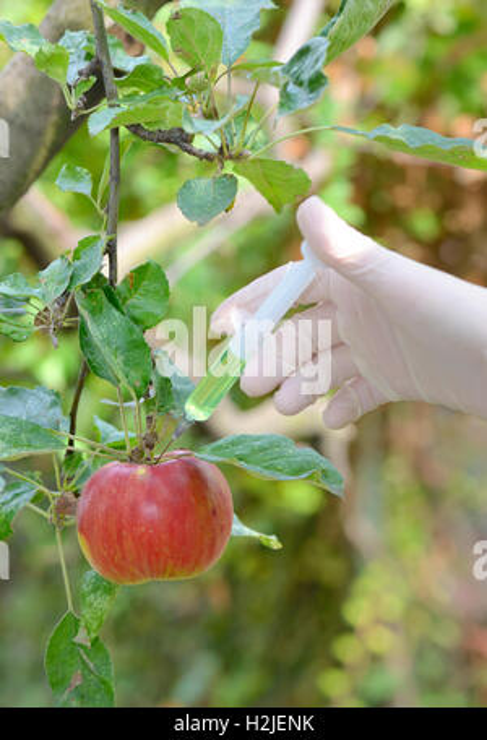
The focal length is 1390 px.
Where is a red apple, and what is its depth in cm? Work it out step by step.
Position in the image: (155, 520)
Edge pixels: (78, 534), (232, 505)
Size in the image = √((232 - 78)² + (534 - 505)²) = 157 px
Physical size ≈ 7.1 cm
Distance = focal length × physical size / size in the image = 1390 × 7.1 / 157 = 62.9 cm
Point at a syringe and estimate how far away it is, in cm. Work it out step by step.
Position in the image: (249, 339)
Edge pixels: (176, 437), (314, 255)
Size in the image = √((314 - 176)² + (437 - 255)²) = 228 px
Physical size ≈ 11.1 cm
Distance = focal length × physical size / size in the image = 1390 × 11.1 / 228 = 67.7 cm
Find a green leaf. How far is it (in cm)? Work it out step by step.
Position in the image: (275, 460)
Edge pixels: (203, 447), (341, 477)
Size in the image = √((341 - 203)² + (477 - 447)²) = 141 px
Physical size ≈ 6.3 cm
Distance = focal length × physical size / size in the image = 1390 × 6.3 / 141 = 62.1 cm
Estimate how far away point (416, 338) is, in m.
0.750
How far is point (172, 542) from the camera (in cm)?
62.6
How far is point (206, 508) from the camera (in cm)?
63.3
